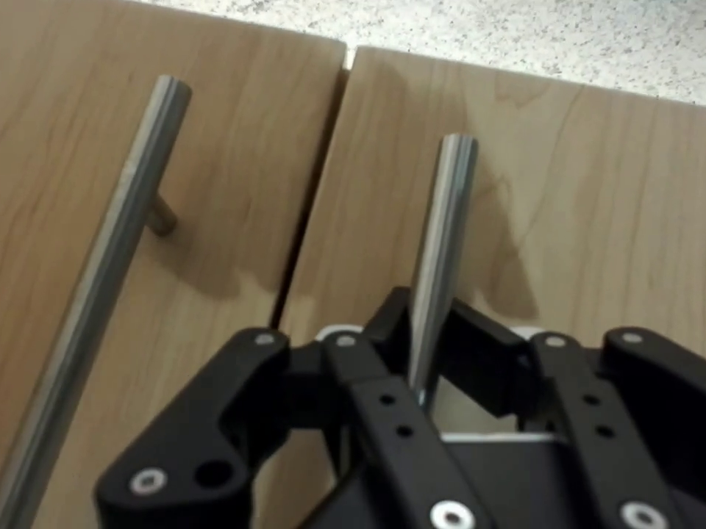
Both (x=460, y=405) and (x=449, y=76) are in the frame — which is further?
(x=449, y=76)

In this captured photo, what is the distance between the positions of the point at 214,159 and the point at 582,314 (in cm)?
13.6

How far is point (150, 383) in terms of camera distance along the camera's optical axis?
0.17 meters

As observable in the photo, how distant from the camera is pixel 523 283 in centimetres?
18.1

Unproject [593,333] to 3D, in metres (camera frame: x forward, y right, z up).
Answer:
(0.177, 0.076, -0.022)

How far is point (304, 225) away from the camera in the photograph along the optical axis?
0.625 feet

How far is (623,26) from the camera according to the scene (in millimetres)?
569

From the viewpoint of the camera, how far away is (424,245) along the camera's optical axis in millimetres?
151

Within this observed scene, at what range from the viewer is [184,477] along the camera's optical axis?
8.4 cm

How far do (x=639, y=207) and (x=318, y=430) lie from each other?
13.7 cm

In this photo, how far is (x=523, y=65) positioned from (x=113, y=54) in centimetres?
45.3

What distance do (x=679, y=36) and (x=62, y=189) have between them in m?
0.61

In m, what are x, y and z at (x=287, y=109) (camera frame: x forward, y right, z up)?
(0.200, -0.024, 0.058)

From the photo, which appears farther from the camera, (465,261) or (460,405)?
(465,261)

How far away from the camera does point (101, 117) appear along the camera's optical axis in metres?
0.20

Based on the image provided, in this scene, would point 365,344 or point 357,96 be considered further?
point 357,96

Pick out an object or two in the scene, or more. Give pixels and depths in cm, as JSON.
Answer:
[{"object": "flat wooden wall-cabinet door", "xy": [629, 242], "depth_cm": 18.6}, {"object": "slim silver bar handle", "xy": [446, 214], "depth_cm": 15.0}]

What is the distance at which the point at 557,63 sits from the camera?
55.4 centimetres
